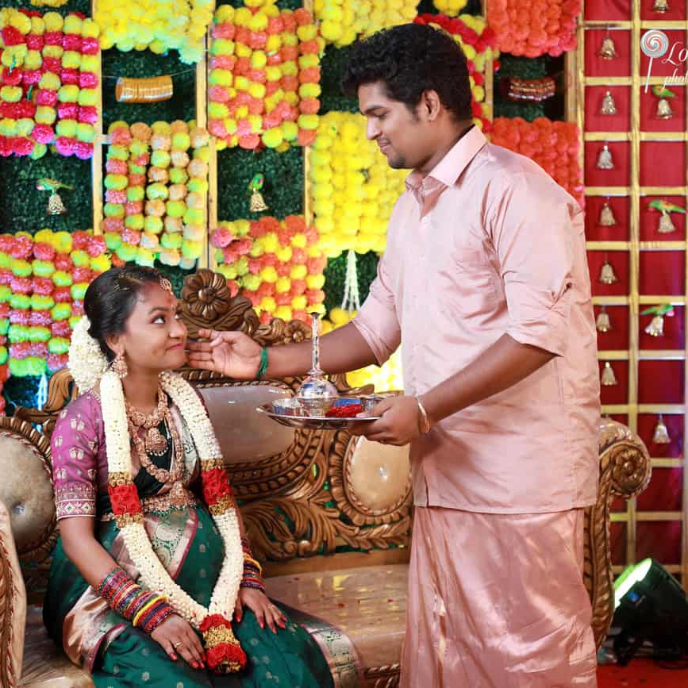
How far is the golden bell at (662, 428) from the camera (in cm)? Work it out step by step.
Endpoints: (661, 415), (660, 444)
Actual size ≈ 14.8 cm
Size in pixels = √((661 − 660)² + (444 − 415)²) = 29 px
Focal length ≈ 1010 px
Distance = focal length × actual size ÷ size in pixels = 1010 × 14.8 ÷ 29 = 515.4 cm
